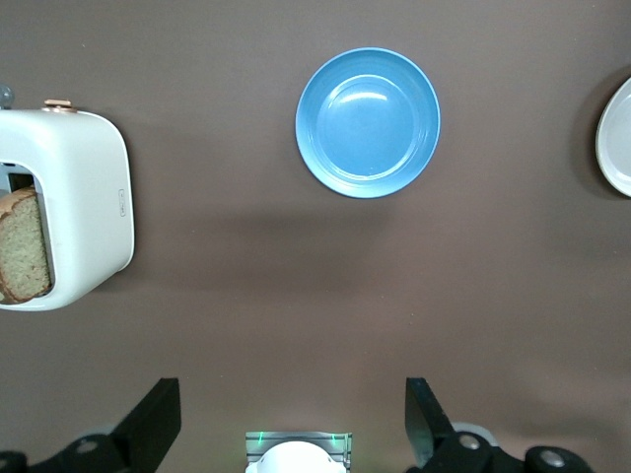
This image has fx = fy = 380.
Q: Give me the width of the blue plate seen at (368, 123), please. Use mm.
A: 200 mm
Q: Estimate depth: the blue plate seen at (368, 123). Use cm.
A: 54.1 cm
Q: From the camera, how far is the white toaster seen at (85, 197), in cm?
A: 43.8 cm
